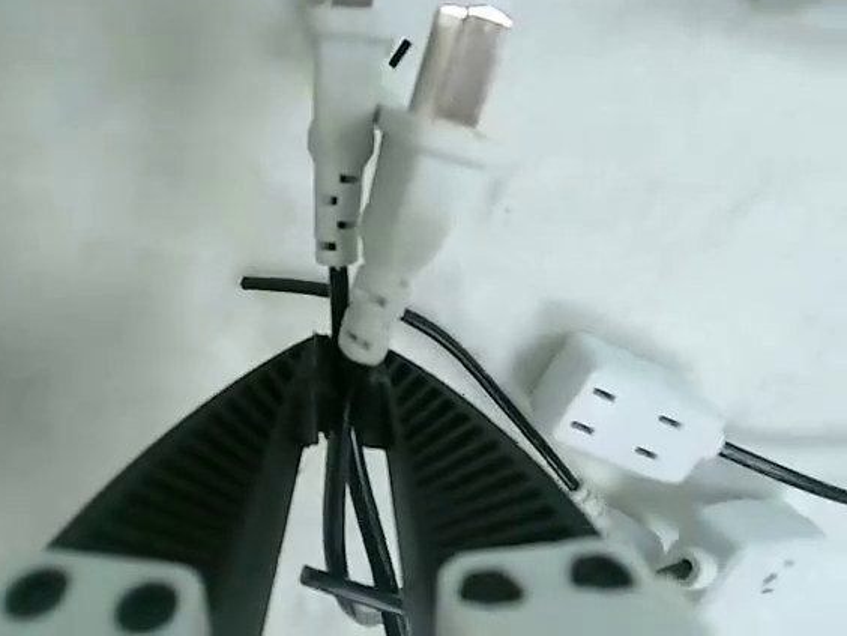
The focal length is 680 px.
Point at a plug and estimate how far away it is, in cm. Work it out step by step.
Position in the image: (604, 402)
Opposite edges: (543, 374), (716, 452)
Apparent span = sqrt((716 - 543)^2 + (452 - 374)^2) = 190 px
Actual span: about 5.3 cm
Depth = focal length * actual span / apparent span = 680 * 5.3 / 190 = 19.0 cm
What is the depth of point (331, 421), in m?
0.129
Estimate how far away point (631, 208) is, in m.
0.188
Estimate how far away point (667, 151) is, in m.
0.182
